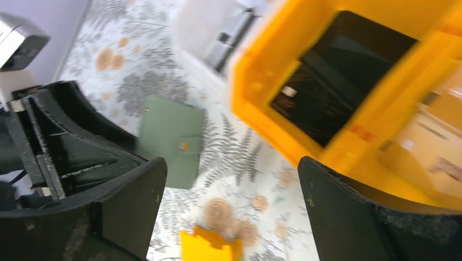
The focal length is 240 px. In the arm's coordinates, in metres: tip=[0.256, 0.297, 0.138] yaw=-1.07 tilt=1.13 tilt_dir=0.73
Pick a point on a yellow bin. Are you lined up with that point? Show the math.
Yellow bin: at (424, 21)
Going straight down, the gripper lands at: (284, 170)
Error right in the image: about 0.135 m
Error up in the image: about 0.120 m
Image right, in the arm's axes = (cos(yaw), sin(yaw)) = (cos(-1.07), sin(-1.07)) = (0.480, -0.877)
Image up, in the arm's axes = (-sin(yaw), cos(yaw)) = (0.877, 0.480)
Move = error right * image right + error up * image up = 0.135 * (0.480, -0.877) + 0.120 * (0.877, 0.480) = (0.170, -0.061) m
New position = tip + move = (0.256, 0.297) + (0.170, -0.061) = (0.426, 0.236) m
Length of the move = sqrt(0.170^2 + (-0.061)^2) = 0.181 m
Lined up (within 0.02 m)? 0.181 >= 0.02, so no
